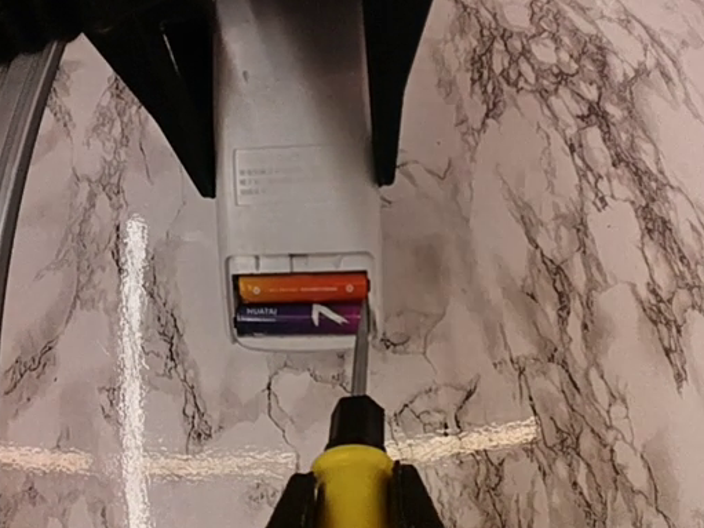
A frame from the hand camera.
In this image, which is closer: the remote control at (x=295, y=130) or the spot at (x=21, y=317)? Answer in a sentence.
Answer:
The remote control at (x=295, y=130) is closest.
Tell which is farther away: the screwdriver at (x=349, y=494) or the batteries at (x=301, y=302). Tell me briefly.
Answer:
the batteries
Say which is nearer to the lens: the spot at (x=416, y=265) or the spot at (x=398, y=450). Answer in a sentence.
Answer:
The spot at (x=398, y=450) is closer to the camera.
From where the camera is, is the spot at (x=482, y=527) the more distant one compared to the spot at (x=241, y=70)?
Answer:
Yep
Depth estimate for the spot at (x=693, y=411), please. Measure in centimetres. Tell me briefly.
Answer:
Looks like 22.4 cm.
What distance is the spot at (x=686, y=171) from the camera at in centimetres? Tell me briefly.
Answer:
About 28.9 cm.
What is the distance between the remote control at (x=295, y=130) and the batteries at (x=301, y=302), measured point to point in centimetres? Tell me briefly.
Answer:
Best guess: 5.6 cm.
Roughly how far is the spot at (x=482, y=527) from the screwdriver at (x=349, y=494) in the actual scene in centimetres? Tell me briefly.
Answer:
Somewhere around 15.3 cm.
